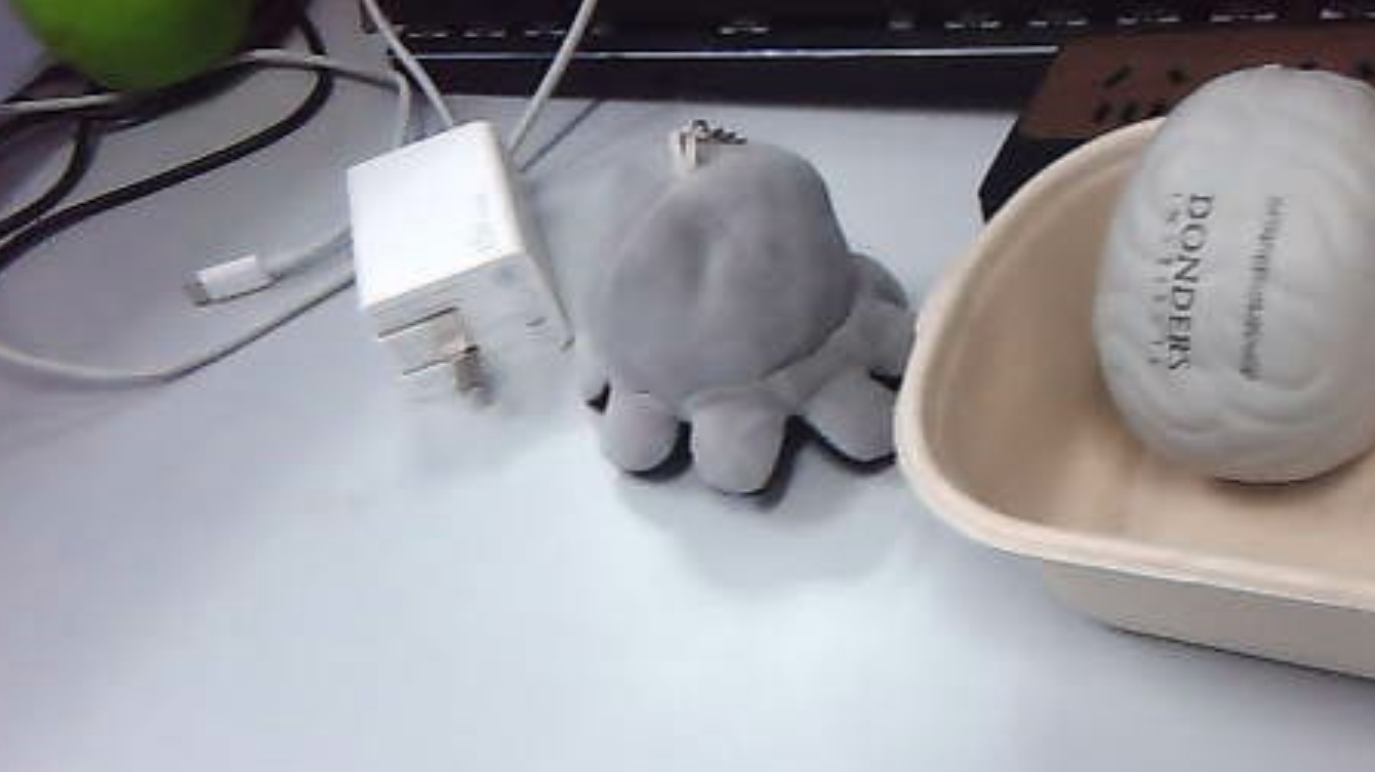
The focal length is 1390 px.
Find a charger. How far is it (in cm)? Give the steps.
Pixel: (453, 275)
Edge pixels: (361, 298), (537, 233)
Apparent span = sqrt((537 - 361)^2 + (298 - 233)^2) = 188 px
Actual span: about 4.6 cm
Depth = focal length * actual span / apparent span = 1390 * 4.6 / 188 = 34.0 cm
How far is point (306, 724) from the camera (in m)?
0.296
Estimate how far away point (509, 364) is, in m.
0.360
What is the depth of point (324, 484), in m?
0.346
